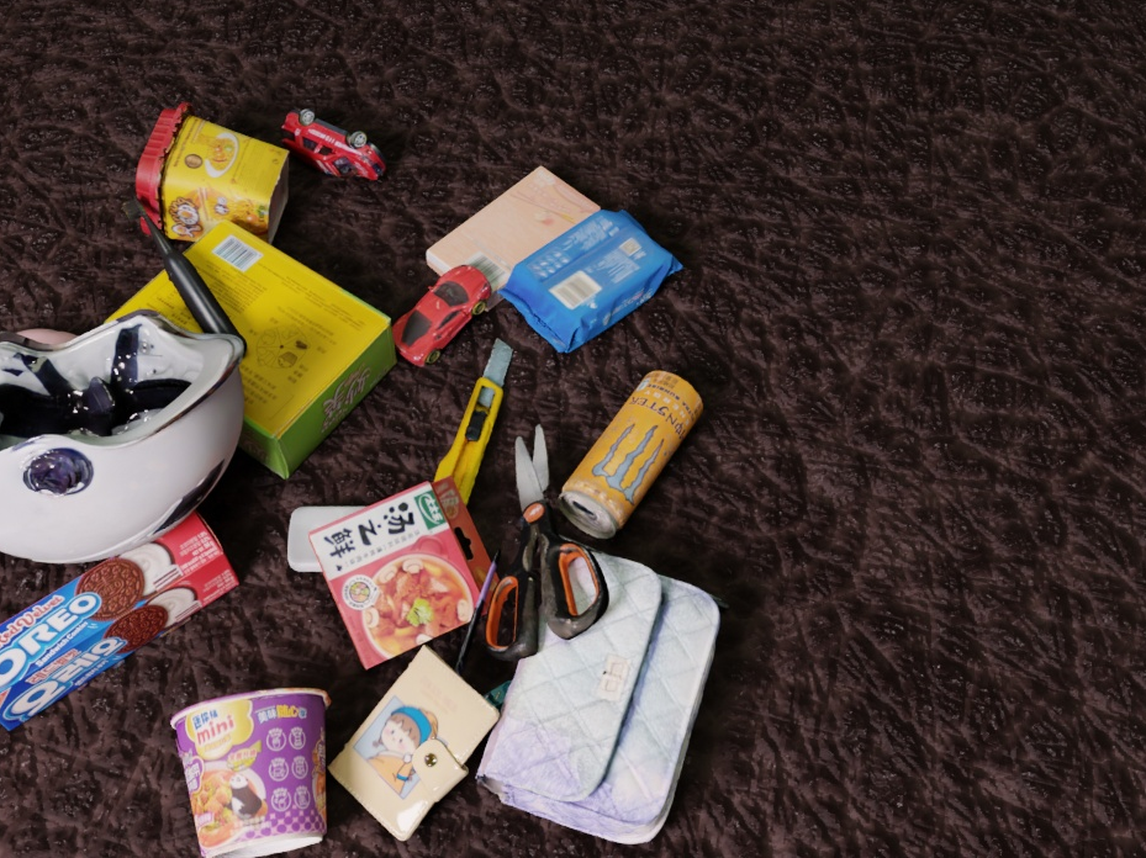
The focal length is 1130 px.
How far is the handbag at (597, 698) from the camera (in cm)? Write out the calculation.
Opposite edges: (649, 567), (553, 822)
Real span across the line of sight: about 19.8 cm
Span in pixels = sqrt((649 - 553)^2 + (822 - 567)^2) = 272 px
Depth = focal length * real span / span in pixels = 1130 * 19.8 / 272 = 82.3 cm
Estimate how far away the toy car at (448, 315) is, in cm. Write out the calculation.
Opposite edges: (400, 355), (482, 274)
Real span across the line of sight: about 10.5 cm
Span in pixels = sqrt((482 - 400)^2 + (355 - 274)^2) = 115 px
Depth = focal length * real span / span in pixels = 1130 * 10.5 / 115 = 103.2 cm
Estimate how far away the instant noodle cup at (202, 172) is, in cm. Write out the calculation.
Opposite edges: (136, 172), (288, 172)
Real span across the line of sight: about 14.7 cm
Span in pixels = 288 - 136 = 152 px
Depth = focal length * real span / span in pixels = 1130 * 14.7 / 152 = 109.3 cm
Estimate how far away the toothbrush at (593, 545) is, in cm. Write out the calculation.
Opposite edges: (549, 520), (732, 603)
Real span across the line of sight: about 16.2 cm
Span in pixels = sqrt((732 - 549)^2 + (603 - 520)^2) = 201 px
Depth = focal length * real span / span in pixels = 1130 * 16.2 / 201 = 91.1 cm
